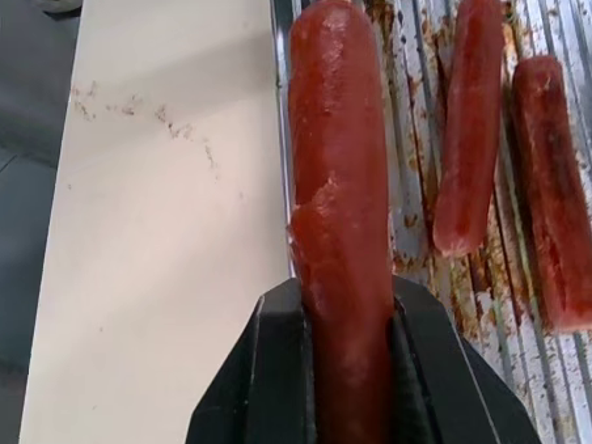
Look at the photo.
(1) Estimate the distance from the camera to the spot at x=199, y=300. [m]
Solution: Around 0.168 m.
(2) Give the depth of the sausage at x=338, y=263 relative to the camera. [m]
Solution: Around 0.077 m.
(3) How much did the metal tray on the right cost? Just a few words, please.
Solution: Can't tell from the photo.
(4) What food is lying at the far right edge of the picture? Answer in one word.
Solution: Sausage
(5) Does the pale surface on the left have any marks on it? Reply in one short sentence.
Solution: Yes, it has some reddish-brown marks.
